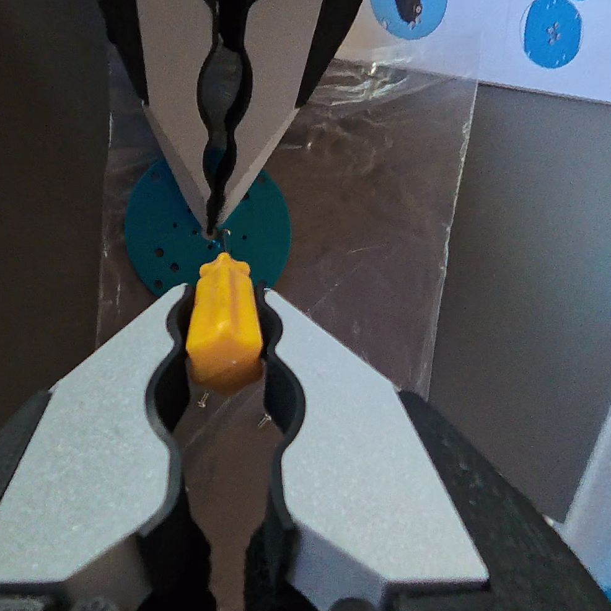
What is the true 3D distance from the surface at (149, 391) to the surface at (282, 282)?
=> About 167 millimetres
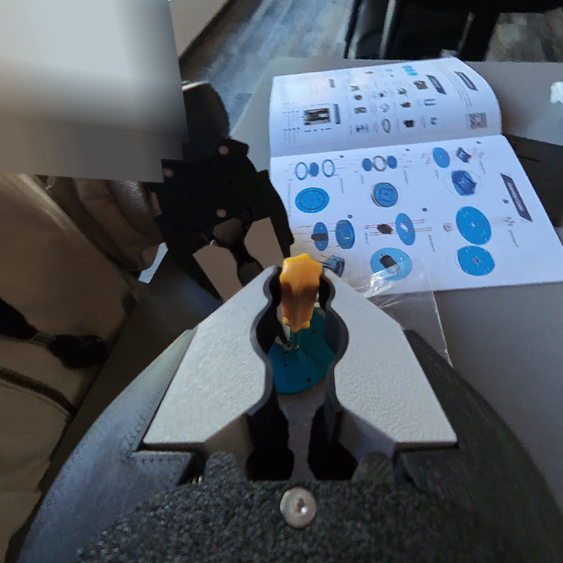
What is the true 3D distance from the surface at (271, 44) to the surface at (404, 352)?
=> About 2831 millimetres
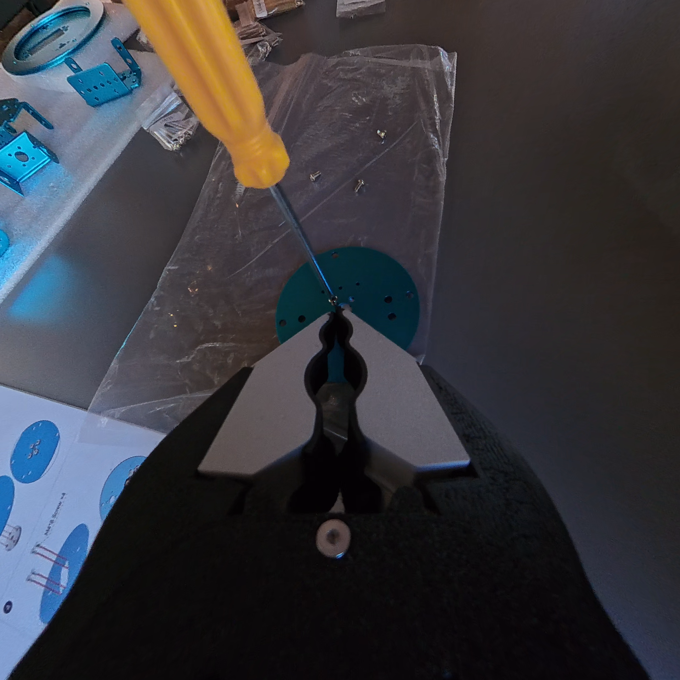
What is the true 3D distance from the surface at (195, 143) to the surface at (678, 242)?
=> About 317 millimetres
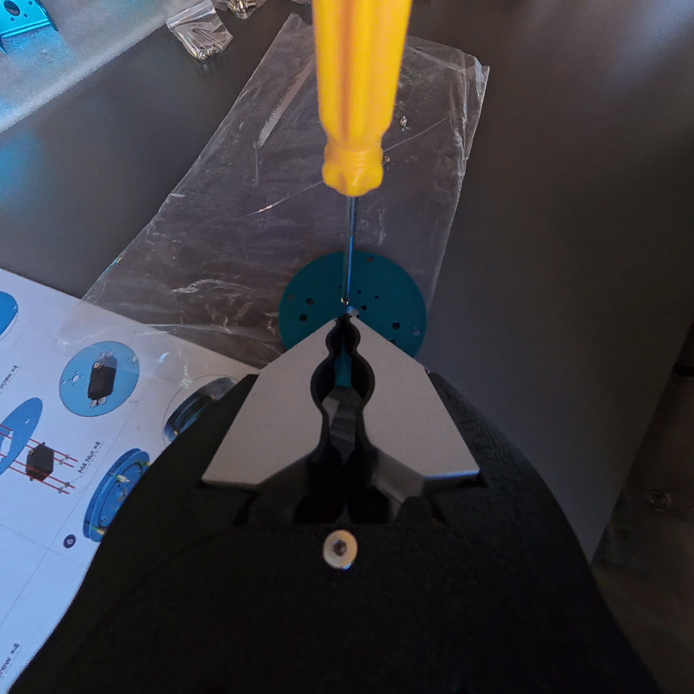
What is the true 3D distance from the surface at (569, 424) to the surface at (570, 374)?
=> About 26 millimetres
